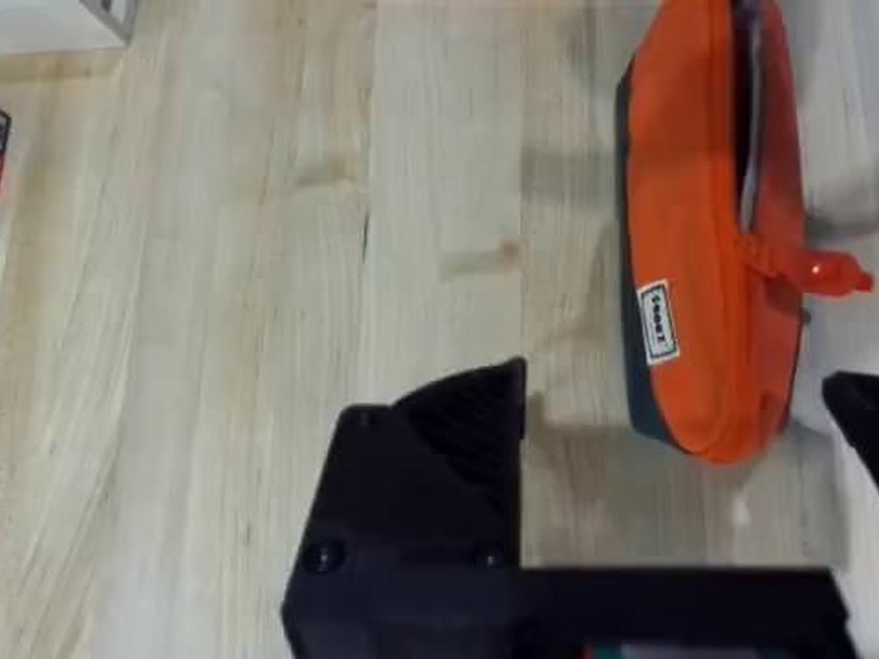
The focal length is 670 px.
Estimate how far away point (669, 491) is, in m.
0.34
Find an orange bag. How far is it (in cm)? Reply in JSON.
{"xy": [722, 266], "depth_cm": 25.9}
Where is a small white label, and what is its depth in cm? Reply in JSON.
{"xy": [661, 345], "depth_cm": 30.6}
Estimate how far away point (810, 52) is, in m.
0.38
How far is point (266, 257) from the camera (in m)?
0.39
